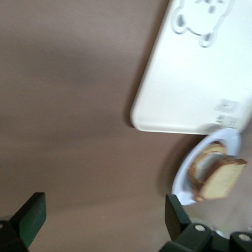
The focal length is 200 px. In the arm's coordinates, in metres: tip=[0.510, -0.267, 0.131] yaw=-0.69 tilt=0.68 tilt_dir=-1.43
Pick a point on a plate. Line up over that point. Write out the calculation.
Plate: at (183, 184)
Where the gripper would land: (56, 131)
Offset right in the picture ≈ 0.264 m
Offset up in the picture ≈ -0.228 m
Picture right, in the arm's axes = (cos(yaw), sin(yaw)) = (cos(-0.69), sin(-0.69)) = (0.771, -0.637)
Picture up, in the arm's axes = (-sin(yaw), cos(yaw)) = (0.637, 0.771)
Move = offset right × picture right + offset up × picture up = 0.264 × (0.771, -0.637) + (-0.228) × (0.637, 0.771) = (0.058, -0.344) m
Goal = tip + move = (0.510, -0.267) + (0.058, -0.344) = (0.568, -0.611) m
Distance to move = √(0.058² + (-0.344)²) = 0.349 m
Lined up before moving (within 0.02 m)? 0.349 ≥ 0.02, so no
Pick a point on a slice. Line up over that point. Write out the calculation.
Slice: at (219, 181)
Where the gripper would land: (56, 131)
Offset right in the picture ≈ 0.321 m
Offset up in the picture ≈ -0.204 m
Picture right, in the arm's axes = (cos(yaw), sin(yaw)) = (cos(-0.69), sin(-0.69)) = (0.771, -0.637)
Picture up, in the arm's axes = (-sin(yaw), cos(yaw)) = (0.637, 0.771)
Move = offset right × picture right + offset up × picture up = 0.321 × (0.771, -0.637) + (-0.204) × (0.637, 0.771) = (0.118, -0.362) m
Goal = tip + move = (0.510, -0.267) + (0.118, -0.362) = (0.628, -0.629) m
Distance to move = √(0.118² + (-0.362)²) = 0.381 m
Lined up before moving (within 0.02 m)? 0.381 ≥ 0.02, so no
